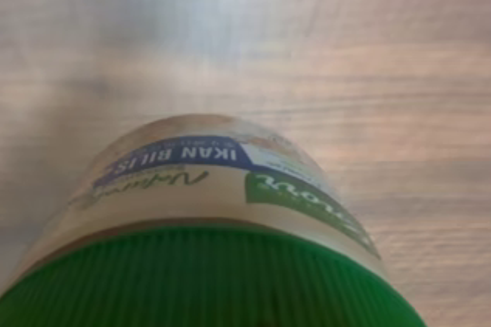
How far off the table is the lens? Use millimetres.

242

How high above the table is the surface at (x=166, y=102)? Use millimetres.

0

